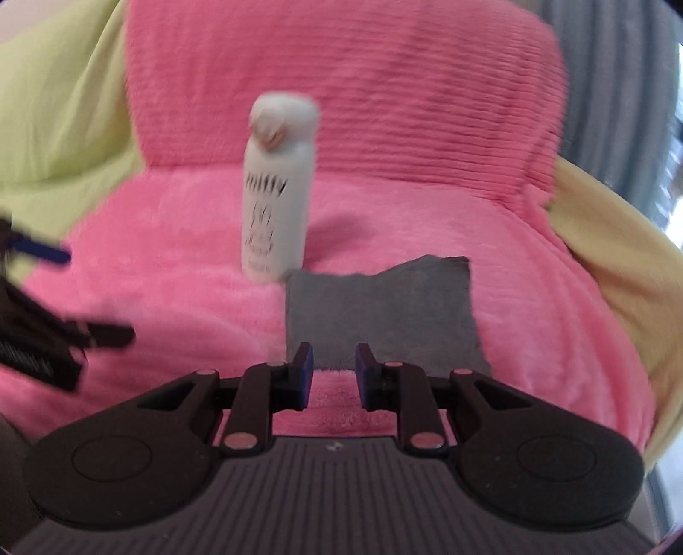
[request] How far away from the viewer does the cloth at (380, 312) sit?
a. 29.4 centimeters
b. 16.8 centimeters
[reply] a
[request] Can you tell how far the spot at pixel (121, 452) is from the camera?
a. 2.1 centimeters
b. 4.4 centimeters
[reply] b
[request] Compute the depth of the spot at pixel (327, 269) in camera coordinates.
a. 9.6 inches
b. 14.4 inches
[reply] b
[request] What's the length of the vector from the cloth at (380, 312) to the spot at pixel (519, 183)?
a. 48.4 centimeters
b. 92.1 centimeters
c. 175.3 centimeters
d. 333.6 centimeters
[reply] a
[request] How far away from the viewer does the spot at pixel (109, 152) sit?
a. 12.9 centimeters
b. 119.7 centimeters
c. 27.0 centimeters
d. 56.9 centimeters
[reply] d
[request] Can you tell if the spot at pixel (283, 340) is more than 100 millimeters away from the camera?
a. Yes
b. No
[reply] a
